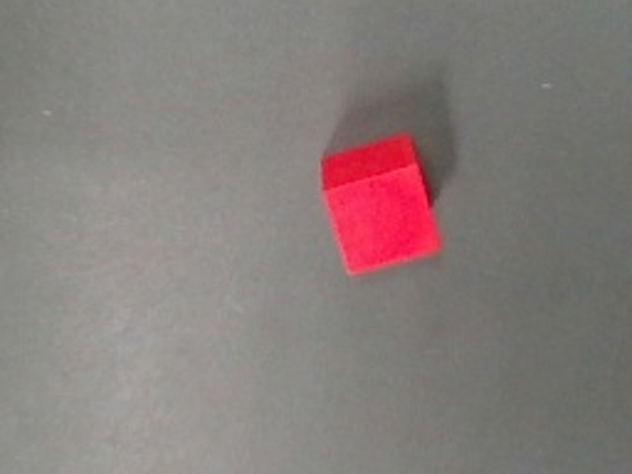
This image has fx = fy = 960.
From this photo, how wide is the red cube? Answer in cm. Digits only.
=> 3.4
